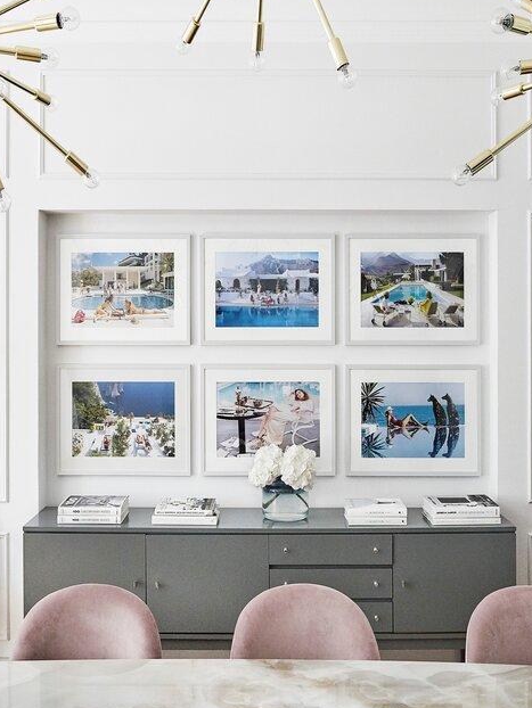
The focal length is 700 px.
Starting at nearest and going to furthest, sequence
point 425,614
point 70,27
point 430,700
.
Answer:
1. point 70,27
2. point 430,700
3. point 425,614

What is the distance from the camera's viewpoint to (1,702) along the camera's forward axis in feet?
5.32

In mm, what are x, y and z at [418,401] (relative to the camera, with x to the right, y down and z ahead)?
(717, 222, 3269)

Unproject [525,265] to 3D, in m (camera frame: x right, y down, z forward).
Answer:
(1.18, -0.40, 3.17)

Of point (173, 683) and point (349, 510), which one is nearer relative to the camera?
point (173, 683)

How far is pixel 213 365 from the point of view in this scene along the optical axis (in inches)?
129

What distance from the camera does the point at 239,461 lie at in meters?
3.27

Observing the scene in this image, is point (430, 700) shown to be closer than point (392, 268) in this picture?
Yes

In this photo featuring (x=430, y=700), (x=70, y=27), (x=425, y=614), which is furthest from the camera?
(x=425, y=614)

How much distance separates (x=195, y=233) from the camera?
3.28 m

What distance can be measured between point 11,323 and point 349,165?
5.56 feet

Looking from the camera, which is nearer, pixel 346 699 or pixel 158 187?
pixel 346 699

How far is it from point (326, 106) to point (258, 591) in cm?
214

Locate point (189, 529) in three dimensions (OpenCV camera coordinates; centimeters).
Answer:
(-32, 74, 293)

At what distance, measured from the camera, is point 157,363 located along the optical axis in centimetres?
330

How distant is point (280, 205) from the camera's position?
3.14 meters

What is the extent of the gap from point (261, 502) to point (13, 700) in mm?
1748

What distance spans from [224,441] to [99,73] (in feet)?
5.81

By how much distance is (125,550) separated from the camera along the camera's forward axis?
294 cm

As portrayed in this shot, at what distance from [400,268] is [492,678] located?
195 cm

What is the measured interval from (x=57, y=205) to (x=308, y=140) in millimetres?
1173

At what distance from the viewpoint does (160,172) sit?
3.14 meters

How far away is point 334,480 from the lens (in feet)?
10.8
